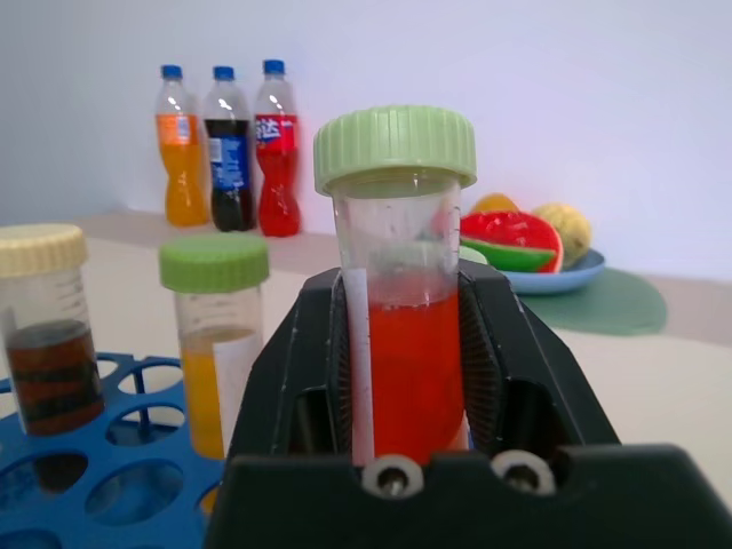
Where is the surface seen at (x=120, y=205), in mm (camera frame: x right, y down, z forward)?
(-472, -133, 889)

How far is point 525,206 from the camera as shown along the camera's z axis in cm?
57.9

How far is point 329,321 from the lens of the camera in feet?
0.258

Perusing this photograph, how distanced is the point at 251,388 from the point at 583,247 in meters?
0.493

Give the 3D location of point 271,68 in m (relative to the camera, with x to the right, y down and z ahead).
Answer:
(-0.127, -0.293, 0.646)

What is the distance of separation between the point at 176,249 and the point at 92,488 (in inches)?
3.15

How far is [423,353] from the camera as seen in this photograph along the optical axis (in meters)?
0.086

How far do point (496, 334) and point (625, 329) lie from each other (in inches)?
14.62

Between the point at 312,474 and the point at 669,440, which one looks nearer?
the point at 312,474

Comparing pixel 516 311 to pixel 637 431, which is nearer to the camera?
pixel 516 311

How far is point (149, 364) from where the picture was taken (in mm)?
215

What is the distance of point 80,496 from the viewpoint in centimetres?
13.8

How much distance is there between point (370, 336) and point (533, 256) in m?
0.380

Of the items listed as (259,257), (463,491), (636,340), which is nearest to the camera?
(463,491)

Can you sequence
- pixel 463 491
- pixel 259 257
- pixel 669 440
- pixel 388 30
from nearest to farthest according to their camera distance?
pixel 463 491, pixel 259 257, pixel 669 440, pixel 388 30

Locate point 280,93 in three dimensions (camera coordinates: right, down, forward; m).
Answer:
(-0.116, -0.262, 0.660)

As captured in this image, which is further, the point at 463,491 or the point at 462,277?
the point at 462,277

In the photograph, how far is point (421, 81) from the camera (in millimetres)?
594

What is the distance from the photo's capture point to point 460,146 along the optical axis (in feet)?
0.270

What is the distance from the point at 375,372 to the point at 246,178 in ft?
2.235

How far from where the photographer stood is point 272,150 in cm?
66.4

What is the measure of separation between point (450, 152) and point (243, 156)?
679mm

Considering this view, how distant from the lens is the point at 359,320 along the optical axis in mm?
89
